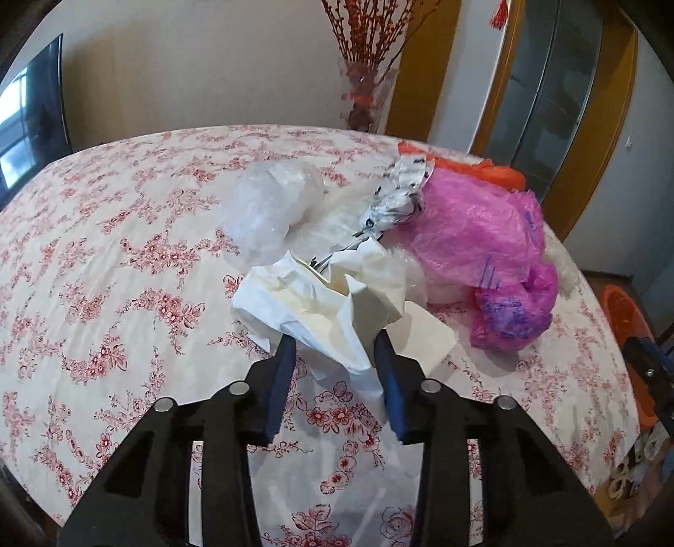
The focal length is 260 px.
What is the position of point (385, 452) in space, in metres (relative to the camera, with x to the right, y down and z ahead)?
(0.025, 0.092, 0.108)

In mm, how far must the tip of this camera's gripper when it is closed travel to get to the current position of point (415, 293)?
64

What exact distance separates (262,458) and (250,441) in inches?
2.21

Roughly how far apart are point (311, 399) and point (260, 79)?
89.8 centimetres

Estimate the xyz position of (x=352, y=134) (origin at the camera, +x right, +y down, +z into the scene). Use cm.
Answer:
(3.1, -25.4, 42.3)

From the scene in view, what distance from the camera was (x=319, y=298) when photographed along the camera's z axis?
10.8 cm

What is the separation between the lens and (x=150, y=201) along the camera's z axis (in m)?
0.22

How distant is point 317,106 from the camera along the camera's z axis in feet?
2.43

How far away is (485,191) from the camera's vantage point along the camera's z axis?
171 millimetres

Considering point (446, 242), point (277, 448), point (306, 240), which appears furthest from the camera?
point (306, 240)

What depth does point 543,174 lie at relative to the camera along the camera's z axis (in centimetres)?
119.5

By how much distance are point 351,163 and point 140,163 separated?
0.32 meters

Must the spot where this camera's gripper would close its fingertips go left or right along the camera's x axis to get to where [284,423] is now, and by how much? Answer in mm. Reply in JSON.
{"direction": "left", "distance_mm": 25}

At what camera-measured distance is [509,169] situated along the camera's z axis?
215 millimetres

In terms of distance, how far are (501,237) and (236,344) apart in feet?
0.61

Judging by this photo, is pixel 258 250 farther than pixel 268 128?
No

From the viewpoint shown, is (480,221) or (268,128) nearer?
(480,221)

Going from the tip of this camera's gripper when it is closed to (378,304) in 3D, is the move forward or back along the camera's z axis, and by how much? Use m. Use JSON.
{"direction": "back", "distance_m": 0.024}

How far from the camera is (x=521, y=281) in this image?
0.14 meters

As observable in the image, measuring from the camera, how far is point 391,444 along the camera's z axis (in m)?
0.11

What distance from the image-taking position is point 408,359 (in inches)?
3.62

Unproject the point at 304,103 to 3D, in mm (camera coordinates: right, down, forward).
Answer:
(-105, -568, 726)

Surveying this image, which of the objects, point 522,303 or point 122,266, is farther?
point 122,266

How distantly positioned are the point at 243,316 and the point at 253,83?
857 millimetres

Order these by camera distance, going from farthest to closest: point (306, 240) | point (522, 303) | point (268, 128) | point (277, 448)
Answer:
point (268, 128)
point (306, 240)
point (522, 303)
point (277, 448)

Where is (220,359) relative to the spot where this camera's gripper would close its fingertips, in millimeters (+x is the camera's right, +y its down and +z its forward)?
(-65, 13, 0)
